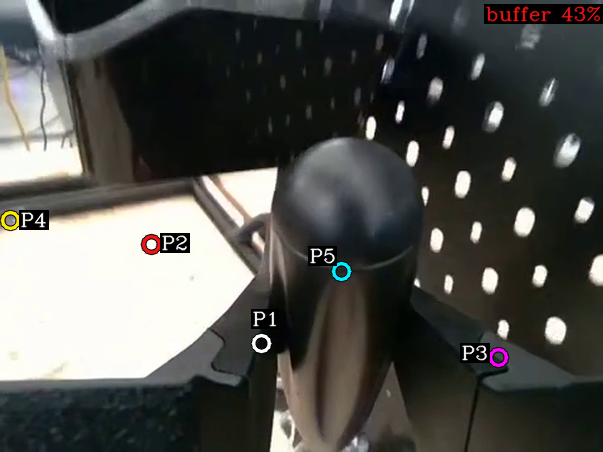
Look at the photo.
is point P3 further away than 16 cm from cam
No
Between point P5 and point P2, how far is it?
45.1 cm
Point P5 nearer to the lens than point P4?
Yes
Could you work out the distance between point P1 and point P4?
51.8 cm
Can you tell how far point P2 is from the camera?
48.4 cm
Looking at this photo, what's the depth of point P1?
7.1 cm
